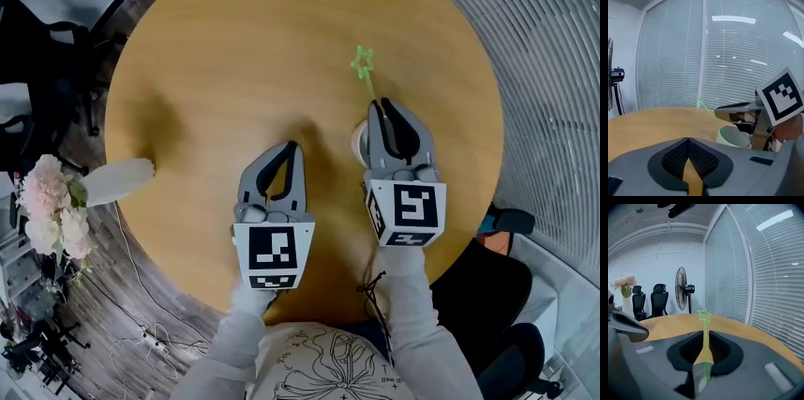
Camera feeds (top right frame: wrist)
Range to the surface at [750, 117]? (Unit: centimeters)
13.5 centimetres
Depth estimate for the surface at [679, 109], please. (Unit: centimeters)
52.6 centimetres
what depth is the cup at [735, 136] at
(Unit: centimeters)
21.9 centimetres
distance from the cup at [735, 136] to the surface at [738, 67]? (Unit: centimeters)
54.6 centimetres
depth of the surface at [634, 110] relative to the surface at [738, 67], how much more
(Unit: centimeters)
35.4 centimetres
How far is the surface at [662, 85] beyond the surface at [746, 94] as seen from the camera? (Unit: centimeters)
14.6 centimetres
